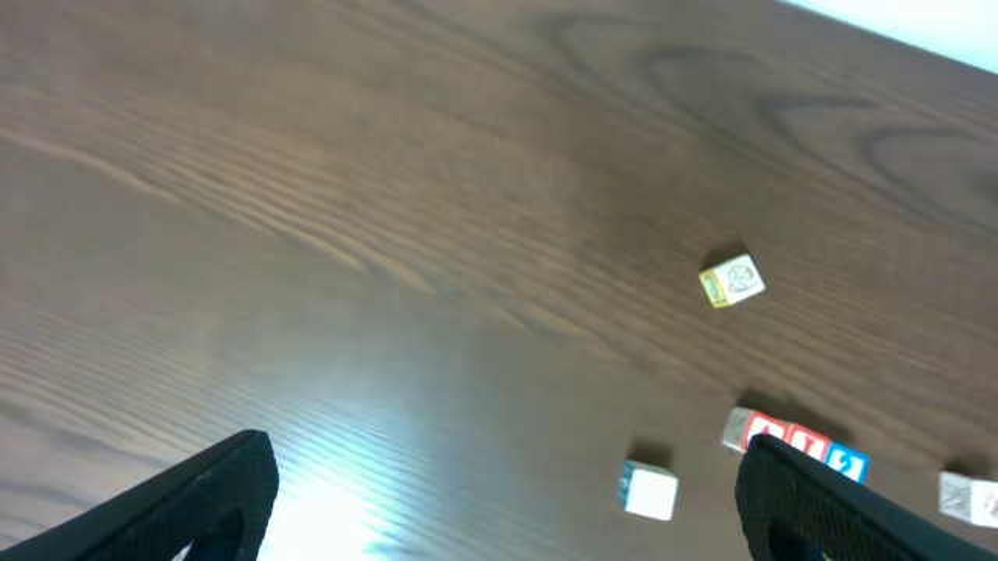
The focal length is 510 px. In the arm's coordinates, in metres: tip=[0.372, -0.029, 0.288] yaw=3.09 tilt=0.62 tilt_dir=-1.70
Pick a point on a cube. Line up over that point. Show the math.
Cube: at (649, 483)
Where the gripper would land: (478, 386)
Offset right in the image ~ 0.121 m
Offset up in the image ~ -0.065 m
Image right, in the arm's axes = (cos(yaw), sin(yaw)) = (cos(3.09), sin(3.09)) = (-0.999, 0.052)
Image up, in the arm's axes = (-sin(yaw), cos(yaw)) = (-0.052, -0.999)
Move = offset right * image right + offset up * image up = 0.121 * (-0.999, 0.052) + (-0.065) * (-0.052, -0.999) = (-0.117, 0.071) m
Goal = tip + move = (0.372, -0.029) + (-0.117, 0.071) = (0.255, 0.042) m
Distance to move = sqrt((-0.117)**2 + 0.071**2) = 0.137 m
Already lined up (within 0.02 m)? 0.137 >= 0.02, so no
